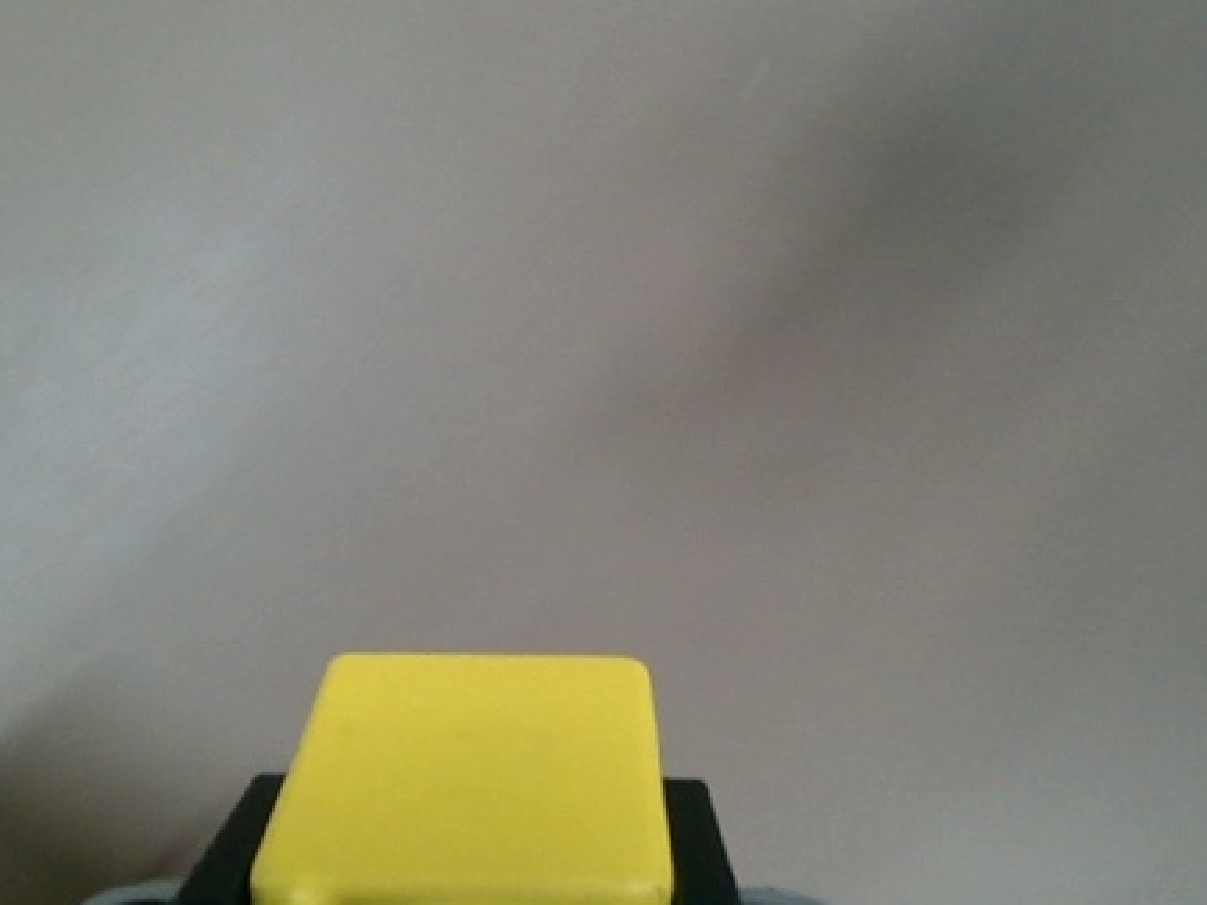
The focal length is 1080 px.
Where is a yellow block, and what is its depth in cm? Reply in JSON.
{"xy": [467, 853], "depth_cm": 13.0}
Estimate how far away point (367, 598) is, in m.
0.468
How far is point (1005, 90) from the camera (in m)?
0.420
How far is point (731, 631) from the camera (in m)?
0.477
